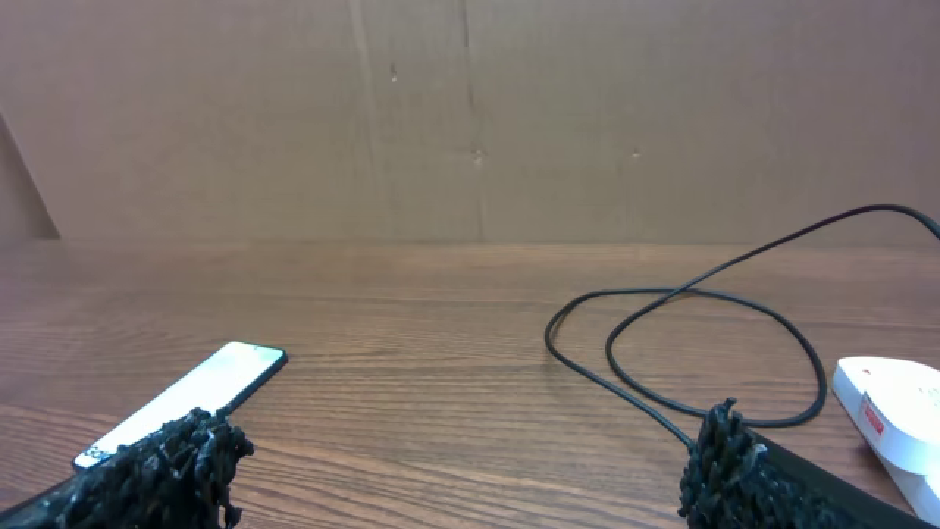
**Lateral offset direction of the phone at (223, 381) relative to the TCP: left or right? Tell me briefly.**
Left, judging by the image.

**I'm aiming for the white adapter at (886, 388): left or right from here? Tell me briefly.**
Hmm, right.

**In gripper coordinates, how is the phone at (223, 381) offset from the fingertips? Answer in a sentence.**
Measured from the fingertips in the gripper frame, the phone at (223, 381) lies 214 mm left, 196 mm down and 261 mm forward.

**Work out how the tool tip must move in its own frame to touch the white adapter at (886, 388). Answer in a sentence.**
Shift 259 mm right, 121 mm down and 163 mm forward.

